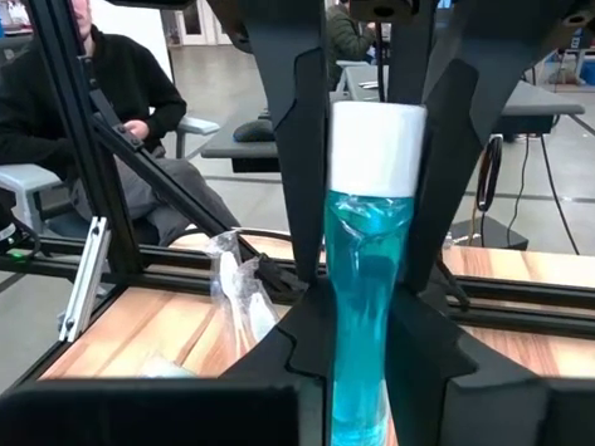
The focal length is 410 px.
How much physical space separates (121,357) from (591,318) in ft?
1.737

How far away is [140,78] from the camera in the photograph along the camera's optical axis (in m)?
1.433

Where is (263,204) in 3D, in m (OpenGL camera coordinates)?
(-0.209, 0.118, -2.579)

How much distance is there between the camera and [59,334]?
1.634 ft

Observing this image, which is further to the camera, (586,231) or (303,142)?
(586,231)

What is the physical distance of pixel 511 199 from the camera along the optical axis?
2.524 metres

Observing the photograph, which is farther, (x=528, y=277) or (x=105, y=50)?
(x=105, y=50)

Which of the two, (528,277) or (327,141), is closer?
(327,141)

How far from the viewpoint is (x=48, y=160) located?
125.4 centimetres

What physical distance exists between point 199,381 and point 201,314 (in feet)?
1.650

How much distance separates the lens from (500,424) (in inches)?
1.78

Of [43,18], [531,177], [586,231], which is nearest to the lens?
[43,18]

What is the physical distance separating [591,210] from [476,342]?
291.9 centimetres

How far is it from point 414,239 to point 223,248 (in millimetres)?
208

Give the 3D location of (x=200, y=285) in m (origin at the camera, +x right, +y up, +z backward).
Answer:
(-0.128, -0.084, -0.549)

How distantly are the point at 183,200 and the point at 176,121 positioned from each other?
1107 mm

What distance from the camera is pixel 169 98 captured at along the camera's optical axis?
150.9 centimetres

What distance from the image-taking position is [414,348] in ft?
0.236

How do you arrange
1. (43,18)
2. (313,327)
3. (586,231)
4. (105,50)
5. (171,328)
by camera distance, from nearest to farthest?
(313,327) → (43,18) → (171,328) → (105,50) → (586,231)

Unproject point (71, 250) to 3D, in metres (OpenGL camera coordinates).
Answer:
(-0.347, -0.043, -0.642)

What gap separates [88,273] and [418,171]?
0.511 m

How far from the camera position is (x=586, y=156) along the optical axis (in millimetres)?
3182

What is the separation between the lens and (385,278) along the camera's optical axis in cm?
8.8
